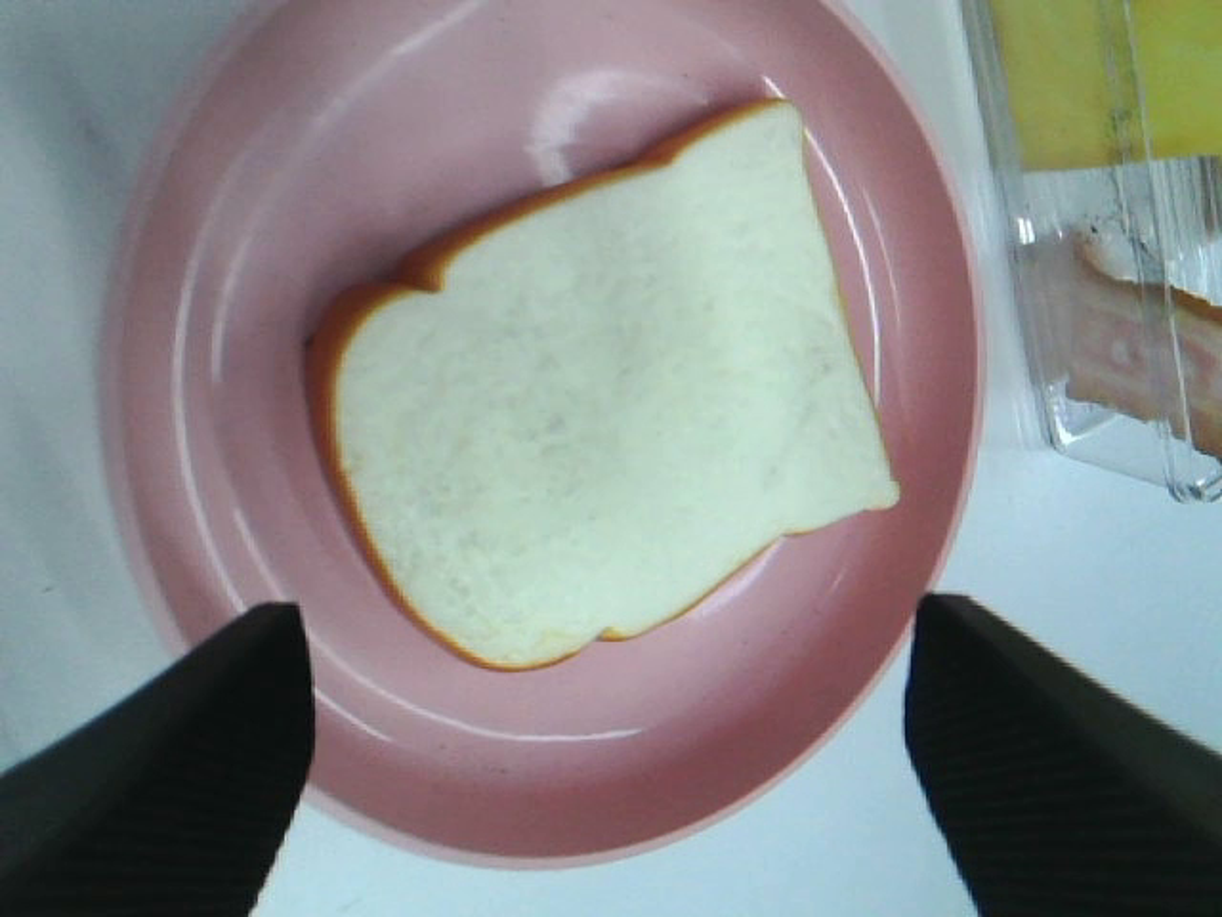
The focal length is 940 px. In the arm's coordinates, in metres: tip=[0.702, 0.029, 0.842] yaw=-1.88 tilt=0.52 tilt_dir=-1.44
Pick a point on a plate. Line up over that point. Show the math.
Plate: pixel (340, 132)
Spot straight below the gripper: (411, 510)
Offset right in the picture ≈ -0.009 m
Offset up in the picture ≈ 0.077 m
Picture right, in the arm's axes = (cos(yaw), sin(yaw)) = (cos(-1.88), sin(-1.88)) = (-0.304, -0.953)
Picture up, in the arm's axes = (-sin(yaw), cos(yaw)) = (0.953, -0.304)
Move = offset right × picture right + offset up × picture up = -0.009 × (-0.304, -0.953) + 0.077 × (0.953, -0.304) = (0.076, -0.015) m
New position = tip + move = (0.702, 0.029) + (0.076, -0.015) = (0.778, 0.014) m
Distance to move = √(0.076² + (-0.015)²) = 0.077 m
Already lined up (within 0.02 m)? 0.077 ≥ 0.02, so no
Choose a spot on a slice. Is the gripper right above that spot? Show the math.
Slice: pixel (596, 396)
Spot straight below the gripper: (411, 510)
Offset right in the picture ≈ 0.041 m
Offset up in the picture ≈ 0.023 m
Picture right, in the arm's axes = (cos(yaw), sin(yaw)) = (cos(-1.88), sin(-1.88)) = (-0.304, -0.953)
Picture up, in the arm's axes = (-sin(yaw), cos(yaw)) = (0.953, -0.304)
Move = offset right × picture right + offset up × picture up = 0.041 × (-0.304, -0.953) + 0.023 × (0.953, -0.304) = (0.009, -0.046) m
New position = tip + move = (0.702, 0.029) + (0.009, -0.046) = (0.711, -0.017) m
Distance to move = √(0.009² + (-0.046)²) = 0.047 m
Lined up (within 0.02 m)? 0.047 ≥ 0.02, so no
